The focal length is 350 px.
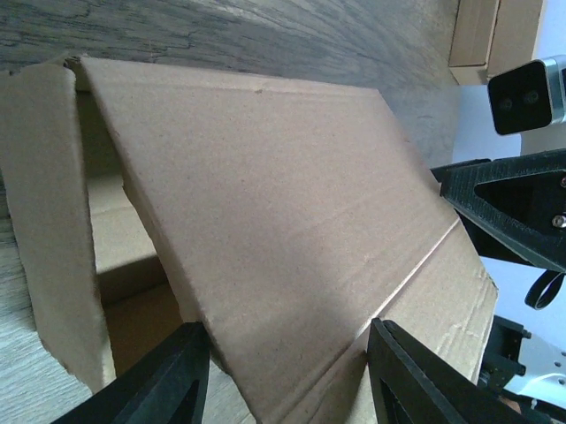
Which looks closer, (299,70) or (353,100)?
(353,100)

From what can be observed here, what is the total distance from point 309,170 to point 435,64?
0.448m

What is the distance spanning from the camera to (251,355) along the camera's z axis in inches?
2.98

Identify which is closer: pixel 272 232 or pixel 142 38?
pixel 272 232

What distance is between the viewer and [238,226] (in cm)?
8.9

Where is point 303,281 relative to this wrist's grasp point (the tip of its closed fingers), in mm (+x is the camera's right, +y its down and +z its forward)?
(4, -16, 1)

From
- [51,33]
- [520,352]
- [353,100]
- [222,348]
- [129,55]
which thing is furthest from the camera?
[520,352]

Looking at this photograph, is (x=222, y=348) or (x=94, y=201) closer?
(x=222, y=348)

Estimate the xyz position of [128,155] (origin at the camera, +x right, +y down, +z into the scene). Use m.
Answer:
(-0.035, -0.013, 0.076)

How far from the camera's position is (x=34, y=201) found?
95mm

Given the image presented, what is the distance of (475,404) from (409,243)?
0.098 meters

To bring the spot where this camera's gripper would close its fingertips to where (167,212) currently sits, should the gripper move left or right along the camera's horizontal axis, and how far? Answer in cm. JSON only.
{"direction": "left", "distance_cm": 2.7}

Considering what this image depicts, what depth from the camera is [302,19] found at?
224 millimetres

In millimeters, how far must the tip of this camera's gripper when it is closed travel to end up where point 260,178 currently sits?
47

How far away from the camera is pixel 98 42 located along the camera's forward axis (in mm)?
129

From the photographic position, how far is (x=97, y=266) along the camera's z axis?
0.457ft

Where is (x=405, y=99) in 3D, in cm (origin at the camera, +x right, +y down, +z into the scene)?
(13.8, -13.5, 40.1)

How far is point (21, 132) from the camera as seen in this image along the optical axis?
0.297ft

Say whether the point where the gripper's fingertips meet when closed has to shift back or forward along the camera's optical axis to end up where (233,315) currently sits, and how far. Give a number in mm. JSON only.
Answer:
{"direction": "back", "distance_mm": 18}

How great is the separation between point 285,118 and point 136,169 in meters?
0.063

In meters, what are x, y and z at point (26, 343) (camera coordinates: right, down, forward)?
(-0.096, 0.047, 0.126)

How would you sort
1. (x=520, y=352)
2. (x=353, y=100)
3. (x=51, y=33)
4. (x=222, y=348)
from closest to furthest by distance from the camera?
(x=222, y=348)
(x=51, y=33)
(x=353, y=100)
(x=520, y=352)

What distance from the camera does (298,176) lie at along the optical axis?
11.5cm

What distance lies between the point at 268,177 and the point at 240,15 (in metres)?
0.124

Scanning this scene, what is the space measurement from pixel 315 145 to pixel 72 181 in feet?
0.267

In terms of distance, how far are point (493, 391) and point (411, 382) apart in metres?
0.450

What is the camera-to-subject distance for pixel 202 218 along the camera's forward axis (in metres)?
0.083
